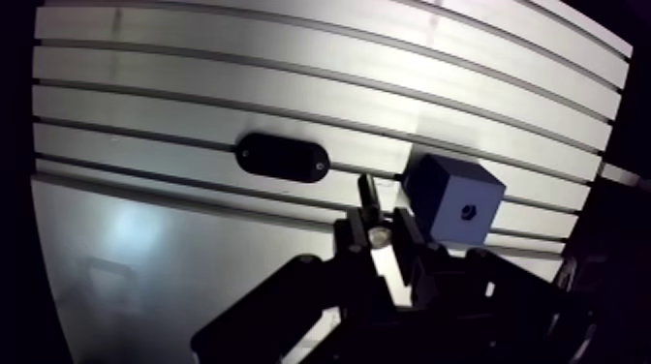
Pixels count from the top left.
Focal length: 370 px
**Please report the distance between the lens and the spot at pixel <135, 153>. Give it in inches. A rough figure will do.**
16

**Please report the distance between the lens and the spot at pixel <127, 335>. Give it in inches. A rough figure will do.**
20

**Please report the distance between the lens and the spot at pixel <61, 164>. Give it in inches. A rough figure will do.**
16

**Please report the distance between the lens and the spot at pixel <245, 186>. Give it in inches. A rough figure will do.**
17

